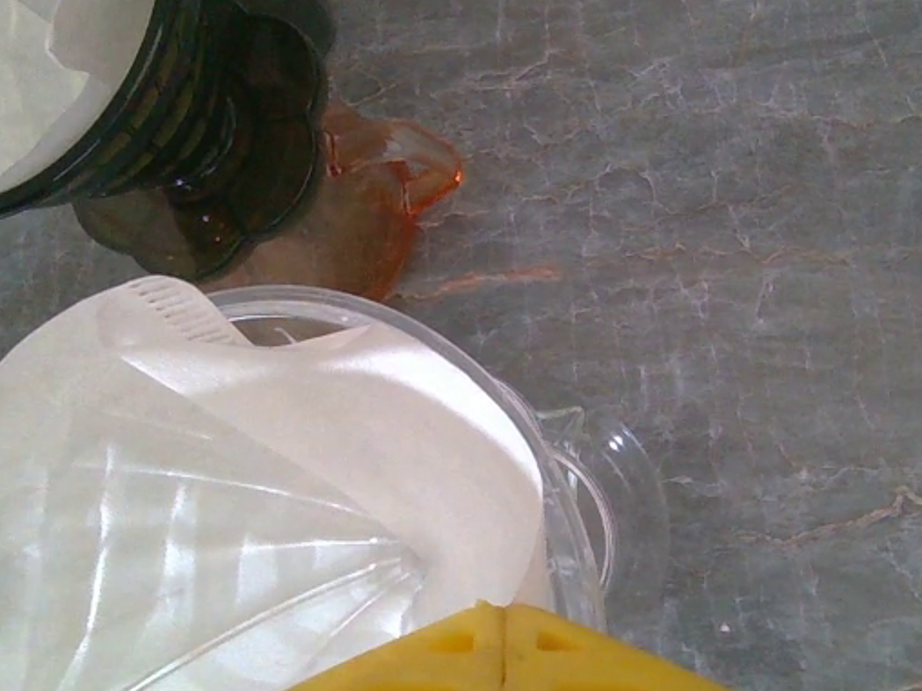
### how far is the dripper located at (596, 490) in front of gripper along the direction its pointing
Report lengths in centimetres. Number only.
16.3

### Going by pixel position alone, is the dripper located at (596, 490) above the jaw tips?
yes

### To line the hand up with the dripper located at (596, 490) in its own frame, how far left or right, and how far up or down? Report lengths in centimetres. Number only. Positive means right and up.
(3.4, -9.1)

